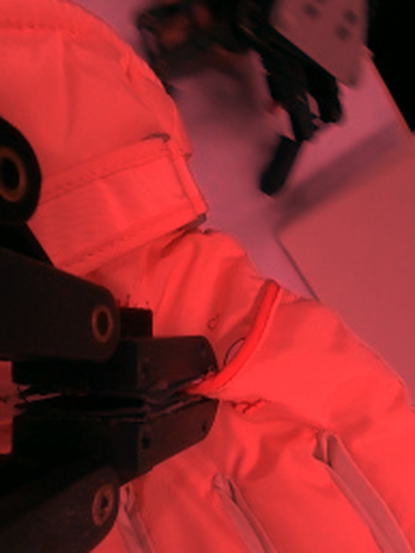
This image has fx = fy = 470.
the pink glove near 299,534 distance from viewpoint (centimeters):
10
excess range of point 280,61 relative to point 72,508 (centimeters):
24
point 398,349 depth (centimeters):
32
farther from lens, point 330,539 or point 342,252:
point 342,252
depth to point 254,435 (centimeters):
11
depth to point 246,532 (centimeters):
10
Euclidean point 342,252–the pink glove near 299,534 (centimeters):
24
